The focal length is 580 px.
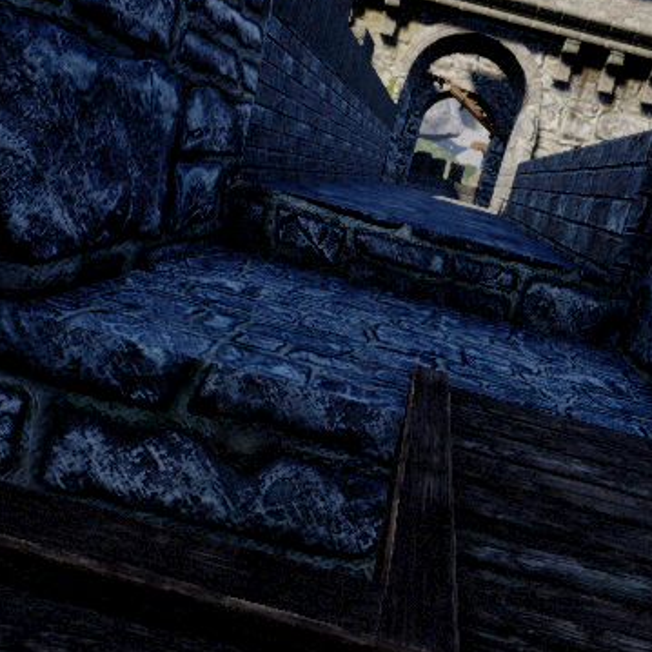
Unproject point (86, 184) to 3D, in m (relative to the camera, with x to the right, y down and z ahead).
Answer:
(-0.93, -0.57, 2.43)

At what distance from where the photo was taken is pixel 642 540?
1521mm

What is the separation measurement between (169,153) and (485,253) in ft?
6.57

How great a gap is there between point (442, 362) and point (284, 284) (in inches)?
45.8

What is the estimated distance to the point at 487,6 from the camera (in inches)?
462

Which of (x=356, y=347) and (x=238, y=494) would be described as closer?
(x=238, y=494)

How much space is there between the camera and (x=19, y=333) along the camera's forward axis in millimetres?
2295

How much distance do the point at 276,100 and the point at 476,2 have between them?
9615 millimetres

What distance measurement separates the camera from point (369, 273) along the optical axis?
3910 millimetres

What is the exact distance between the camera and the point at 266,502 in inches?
89.6

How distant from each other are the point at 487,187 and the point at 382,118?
35.0 feet

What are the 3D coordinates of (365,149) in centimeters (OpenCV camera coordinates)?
(73, -304, 983)

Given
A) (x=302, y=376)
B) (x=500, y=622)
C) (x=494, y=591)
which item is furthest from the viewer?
(x=302, y=376)

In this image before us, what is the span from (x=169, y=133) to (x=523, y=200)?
636 cm

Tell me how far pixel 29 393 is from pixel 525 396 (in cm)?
198

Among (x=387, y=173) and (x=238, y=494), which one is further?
(x=387, y=173)

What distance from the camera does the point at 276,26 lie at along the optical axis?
4049mm

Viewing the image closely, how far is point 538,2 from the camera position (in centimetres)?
1135

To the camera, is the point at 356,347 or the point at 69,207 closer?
the point at 69,207

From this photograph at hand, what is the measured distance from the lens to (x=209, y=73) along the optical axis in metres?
3.18

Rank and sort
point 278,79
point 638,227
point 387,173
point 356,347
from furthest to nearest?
point 387,173, point 278,79, point 638,227, point 356,347

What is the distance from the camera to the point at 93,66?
2247 mm

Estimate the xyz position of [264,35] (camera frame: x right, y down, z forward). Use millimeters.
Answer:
(-382, -1896, 3767)
